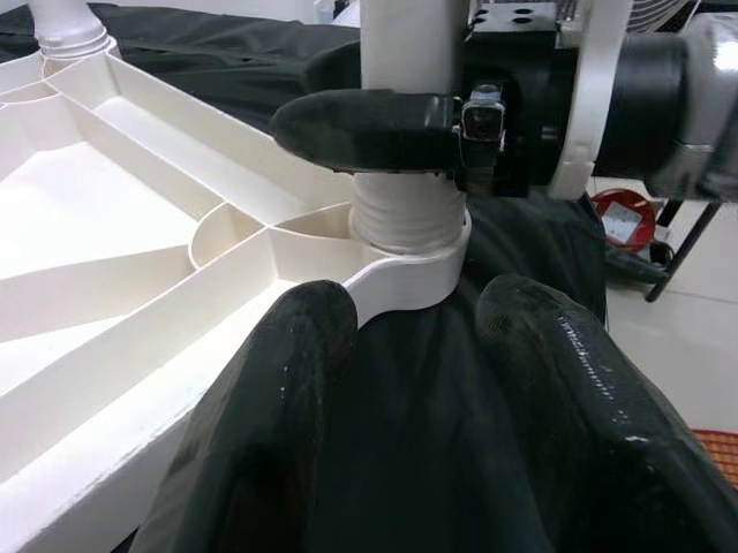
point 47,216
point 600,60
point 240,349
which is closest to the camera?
point 240,349

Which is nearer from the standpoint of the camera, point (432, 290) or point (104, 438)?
point (104, 438)

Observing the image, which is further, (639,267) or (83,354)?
(639,267)

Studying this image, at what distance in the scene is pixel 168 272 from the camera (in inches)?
7.71

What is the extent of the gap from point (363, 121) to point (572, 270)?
0.461 feet

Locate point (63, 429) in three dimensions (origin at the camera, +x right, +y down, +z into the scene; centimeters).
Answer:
(-9.8, 4.9, 14.7)

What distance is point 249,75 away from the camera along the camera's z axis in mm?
361

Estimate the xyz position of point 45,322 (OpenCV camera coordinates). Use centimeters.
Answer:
(-12.8, 1.8, 18.1)

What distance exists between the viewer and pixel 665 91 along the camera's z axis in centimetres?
12.6

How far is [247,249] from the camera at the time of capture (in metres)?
0.19

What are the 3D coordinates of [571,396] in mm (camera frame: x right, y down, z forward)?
(26, 16, 61)

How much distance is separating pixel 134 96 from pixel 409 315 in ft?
0.88

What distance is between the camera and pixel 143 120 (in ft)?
1.04

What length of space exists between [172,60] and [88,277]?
0.27 meters

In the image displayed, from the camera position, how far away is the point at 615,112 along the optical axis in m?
0.13

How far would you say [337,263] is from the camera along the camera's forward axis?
0.642 ft

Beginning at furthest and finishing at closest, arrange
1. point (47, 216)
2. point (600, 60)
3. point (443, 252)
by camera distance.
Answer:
point (47, 216) > point (443, 252) > point (600, 60)

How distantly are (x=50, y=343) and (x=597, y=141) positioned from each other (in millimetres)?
202

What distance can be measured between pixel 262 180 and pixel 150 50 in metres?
0.24

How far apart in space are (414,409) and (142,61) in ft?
1.21

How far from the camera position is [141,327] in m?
0.16

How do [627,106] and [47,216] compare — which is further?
[47,216]

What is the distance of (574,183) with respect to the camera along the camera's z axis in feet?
0.45
